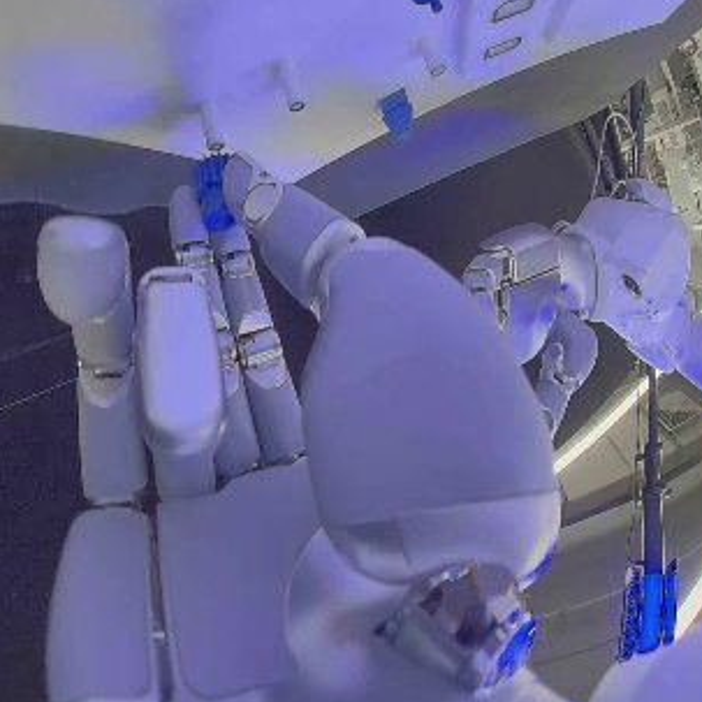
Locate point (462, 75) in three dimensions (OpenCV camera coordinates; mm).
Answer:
(78, -140, 164)

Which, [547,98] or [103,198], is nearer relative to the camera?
[103,198]

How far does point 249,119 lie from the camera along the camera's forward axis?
0.475ft

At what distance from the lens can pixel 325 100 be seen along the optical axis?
15.7 cm

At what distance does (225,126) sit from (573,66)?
1.017 feet

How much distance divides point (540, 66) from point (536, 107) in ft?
0.487

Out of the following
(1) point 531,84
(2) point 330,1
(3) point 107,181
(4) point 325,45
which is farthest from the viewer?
(1) point 531,84

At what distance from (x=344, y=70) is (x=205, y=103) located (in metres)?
0.073

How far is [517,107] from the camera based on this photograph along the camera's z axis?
28.5cm

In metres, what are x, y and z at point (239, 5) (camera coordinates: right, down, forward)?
(-0.036, -0.091, 0.071)

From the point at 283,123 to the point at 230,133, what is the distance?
35mm

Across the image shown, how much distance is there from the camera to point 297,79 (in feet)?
0.375

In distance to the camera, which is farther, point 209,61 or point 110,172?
point 110,172

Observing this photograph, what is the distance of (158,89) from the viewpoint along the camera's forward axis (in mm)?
90

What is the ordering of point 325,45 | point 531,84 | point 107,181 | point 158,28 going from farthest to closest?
1. point 531,84
2. point 107,181
3. point 325,45
4. point 158,28

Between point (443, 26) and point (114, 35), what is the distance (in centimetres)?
14.8

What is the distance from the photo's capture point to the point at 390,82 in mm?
160

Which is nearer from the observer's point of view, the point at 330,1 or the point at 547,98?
the point at 330,1

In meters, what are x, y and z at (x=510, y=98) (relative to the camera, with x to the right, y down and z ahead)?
(0.171, -0.197, 0.252)

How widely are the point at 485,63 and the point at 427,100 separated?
5.9 centimetres

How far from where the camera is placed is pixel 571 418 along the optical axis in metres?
1.214

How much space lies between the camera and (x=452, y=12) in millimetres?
108

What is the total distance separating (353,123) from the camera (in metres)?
0.203
